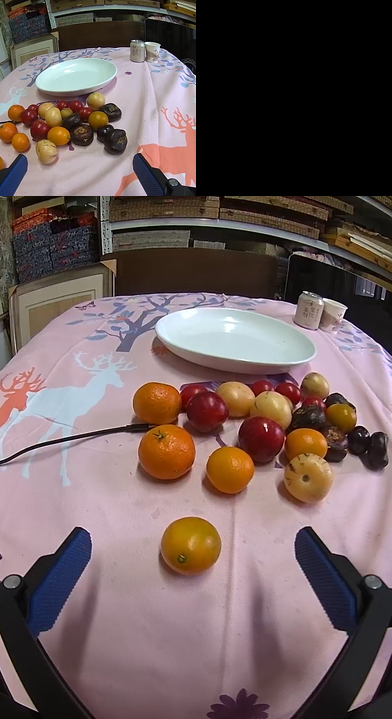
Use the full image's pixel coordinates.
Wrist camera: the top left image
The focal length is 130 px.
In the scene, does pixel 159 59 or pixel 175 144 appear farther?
pixel 159 59

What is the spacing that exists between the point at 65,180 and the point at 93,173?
0.044 metres

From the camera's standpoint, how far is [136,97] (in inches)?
12.92

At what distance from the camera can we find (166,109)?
0.891ft

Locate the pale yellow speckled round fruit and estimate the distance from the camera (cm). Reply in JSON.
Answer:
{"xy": [46, 151], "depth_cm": 17.7}

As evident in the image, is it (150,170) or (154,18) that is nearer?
(150,170)

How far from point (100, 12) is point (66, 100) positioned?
122.8 centimetres

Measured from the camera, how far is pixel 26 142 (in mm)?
206

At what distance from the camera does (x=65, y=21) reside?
1192 mm

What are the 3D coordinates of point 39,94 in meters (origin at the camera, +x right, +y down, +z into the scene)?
(-0.180, -0.014, 0.377)

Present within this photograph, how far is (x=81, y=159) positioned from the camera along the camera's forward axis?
0.197m

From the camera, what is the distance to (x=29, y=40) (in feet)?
4.091

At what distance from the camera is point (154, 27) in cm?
98.6

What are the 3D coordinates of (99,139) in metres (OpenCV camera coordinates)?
(0.003, 0.075, 0.230)

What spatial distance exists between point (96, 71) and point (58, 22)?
112.0 centimetres

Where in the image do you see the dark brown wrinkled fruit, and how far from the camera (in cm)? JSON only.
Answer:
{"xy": [115, 141], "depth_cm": 19.5}

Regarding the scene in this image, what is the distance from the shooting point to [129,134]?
9.11 inches

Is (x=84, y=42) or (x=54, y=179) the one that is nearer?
(x=54, y=179)

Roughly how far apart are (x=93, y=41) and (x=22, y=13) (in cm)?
98.5
